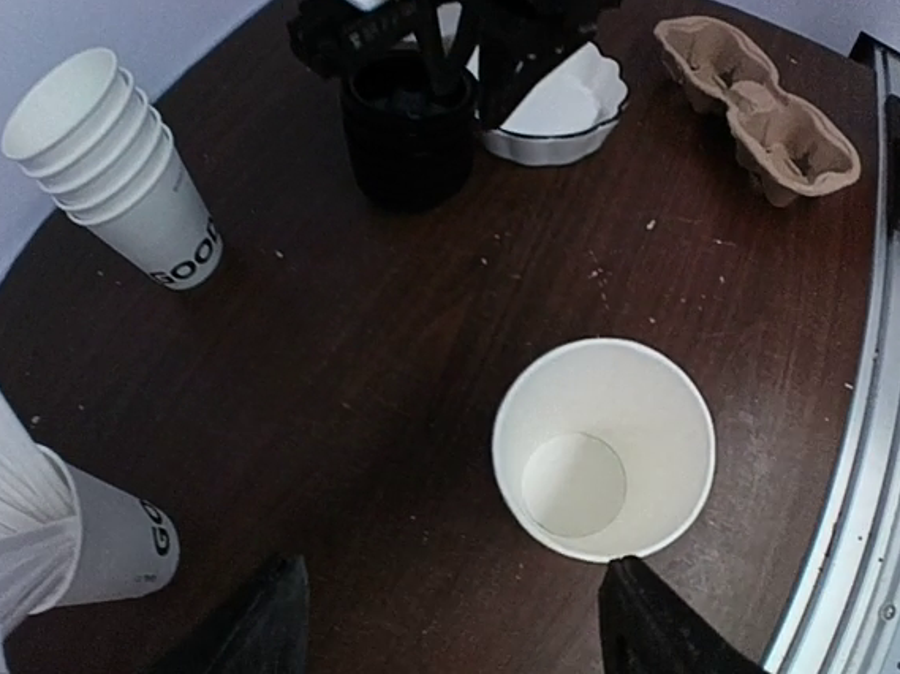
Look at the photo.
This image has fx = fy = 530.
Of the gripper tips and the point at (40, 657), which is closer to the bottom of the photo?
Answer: The point at (40, 657)
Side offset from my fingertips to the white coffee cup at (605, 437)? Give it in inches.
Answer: Right: 3.3 inches
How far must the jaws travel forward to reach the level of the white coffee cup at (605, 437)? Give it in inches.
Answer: 6.6 inches
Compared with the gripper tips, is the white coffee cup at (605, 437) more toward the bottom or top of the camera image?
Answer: Top
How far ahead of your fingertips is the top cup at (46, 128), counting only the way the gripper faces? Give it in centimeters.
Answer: 21.2 centimeters
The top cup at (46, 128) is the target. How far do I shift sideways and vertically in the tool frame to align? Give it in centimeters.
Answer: Left: 25.5 centimeters, up: 8.5 centimeters
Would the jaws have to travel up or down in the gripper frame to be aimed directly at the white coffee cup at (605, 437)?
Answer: Down
